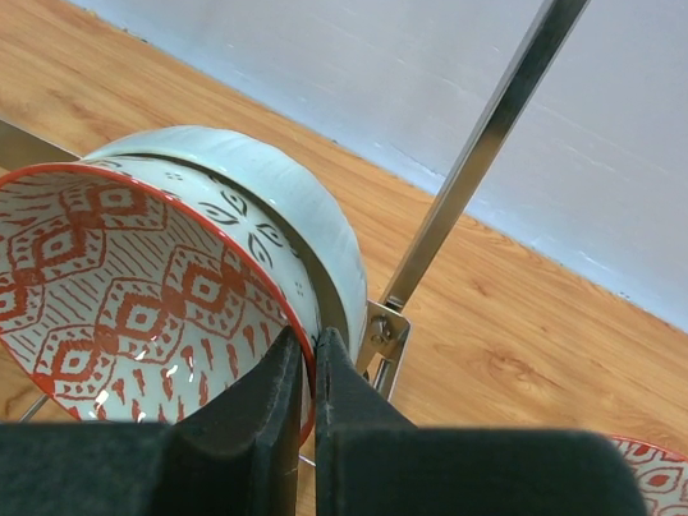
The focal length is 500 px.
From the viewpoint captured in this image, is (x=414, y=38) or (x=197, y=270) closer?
(x=197, y=270)

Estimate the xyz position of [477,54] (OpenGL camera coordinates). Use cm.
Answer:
(10.9, 16.7, -41.2)

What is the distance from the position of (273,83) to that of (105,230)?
36.3 centimetres

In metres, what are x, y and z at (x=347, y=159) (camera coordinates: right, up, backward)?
(0.003, 0.091, -0.460)

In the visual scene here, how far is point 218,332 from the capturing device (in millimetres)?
182

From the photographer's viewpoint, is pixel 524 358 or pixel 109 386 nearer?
pixel 109 386

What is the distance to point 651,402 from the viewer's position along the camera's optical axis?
366 mm

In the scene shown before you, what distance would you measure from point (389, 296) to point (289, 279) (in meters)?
0.106

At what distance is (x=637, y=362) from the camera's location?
394 millimetres

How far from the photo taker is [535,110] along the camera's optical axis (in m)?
0.421

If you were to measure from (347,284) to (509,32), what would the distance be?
0.332 meters

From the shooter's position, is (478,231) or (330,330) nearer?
(330,330)

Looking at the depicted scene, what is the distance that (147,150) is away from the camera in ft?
0.444

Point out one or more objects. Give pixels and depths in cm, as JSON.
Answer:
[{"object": "pale bowl", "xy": [274, 188], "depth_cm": 14.2}, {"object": "red-patterned bowl", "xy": [120, 291], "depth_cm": 18.0}]

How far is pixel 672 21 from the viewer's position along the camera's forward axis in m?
0.356

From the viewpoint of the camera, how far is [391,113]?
1.531ft

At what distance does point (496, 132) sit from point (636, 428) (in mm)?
276

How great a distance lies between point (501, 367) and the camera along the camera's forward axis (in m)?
0.340
